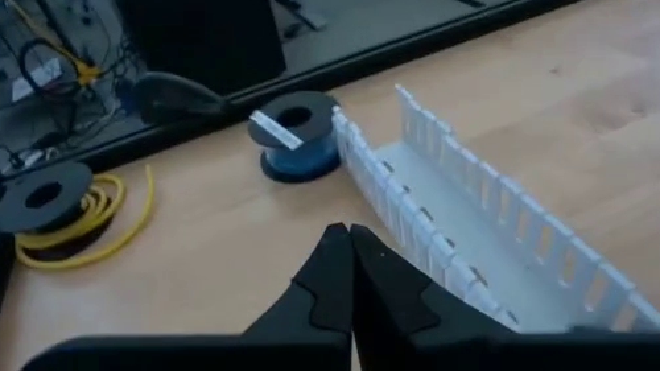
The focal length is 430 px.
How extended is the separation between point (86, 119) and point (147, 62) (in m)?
0.42

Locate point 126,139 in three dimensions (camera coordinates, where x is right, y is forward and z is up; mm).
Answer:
(-172, 351, 39)

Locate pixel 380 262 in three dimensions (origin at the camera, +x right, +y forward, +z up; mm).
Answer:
(10, 85, -15)

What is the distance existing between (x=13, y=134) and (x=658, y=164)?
7.390 ft

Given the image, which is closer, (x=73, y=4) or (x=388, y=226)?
(x=388, y=226)

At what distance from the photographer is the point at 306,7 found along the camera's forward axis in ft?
8.92

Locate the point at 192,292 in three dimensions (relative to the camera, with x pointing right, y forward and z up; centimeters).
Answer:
(-8.0, 24.5, -6.2)

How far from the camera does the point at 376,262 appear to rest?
85 millimetres

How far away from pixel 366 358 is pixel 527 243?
0.17 m

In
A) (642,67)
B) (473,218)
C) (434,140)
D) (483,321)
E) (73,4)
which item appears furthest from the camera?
(73,4)

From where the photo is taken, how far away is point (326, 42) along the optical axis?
2270mm

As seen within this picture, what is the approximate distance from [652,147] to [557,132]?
5.3 centimetres

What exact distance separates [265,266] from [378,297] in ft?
0.60

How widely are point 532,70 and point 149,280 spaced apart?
0.33m

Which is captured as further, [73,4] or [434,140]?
[73,4]

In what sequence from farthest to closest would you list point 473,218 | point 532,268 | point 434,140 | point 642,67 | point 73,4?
point 73,4 → point 642,67 → point 434,140 → point 473,218 → point 532,268

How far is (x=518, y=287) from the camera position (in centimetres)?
21.4

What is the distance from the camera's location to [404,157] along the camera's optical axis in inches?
11.70

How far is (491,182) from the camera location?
9.43 inches

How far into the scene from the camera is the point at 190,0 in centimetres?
170.9

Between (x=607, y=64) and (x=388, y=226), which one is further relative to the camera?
(x=607, y=64)

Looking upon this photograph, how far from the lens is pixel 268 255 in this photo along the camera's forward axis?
10.11 inches

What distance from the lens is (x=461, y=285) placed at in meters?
0.18
